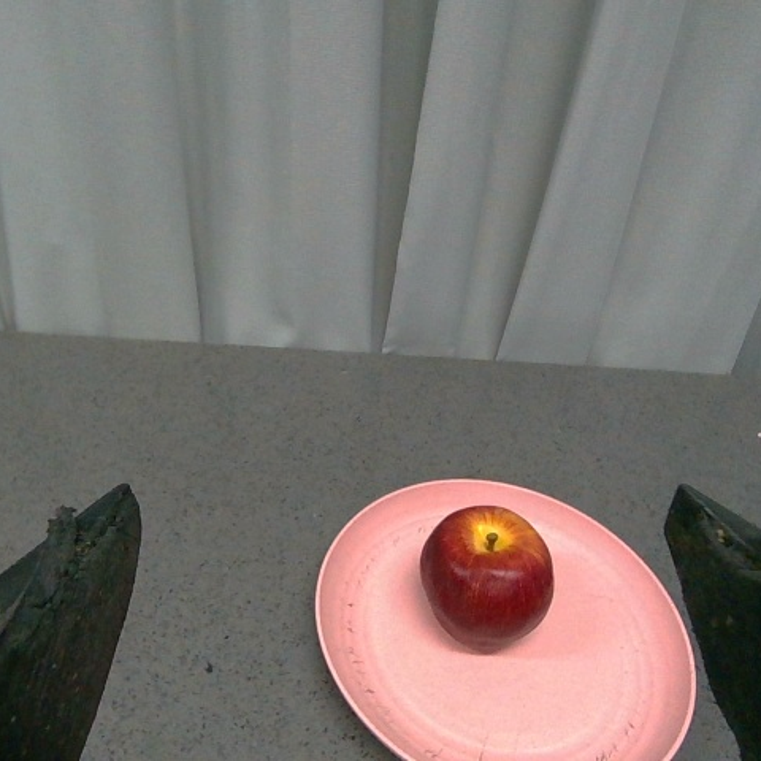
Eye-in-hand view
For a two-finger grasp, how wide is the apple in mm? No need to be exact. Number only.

76

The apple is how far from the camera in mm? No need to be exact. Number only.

352

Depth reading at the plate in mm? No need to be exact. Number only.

382

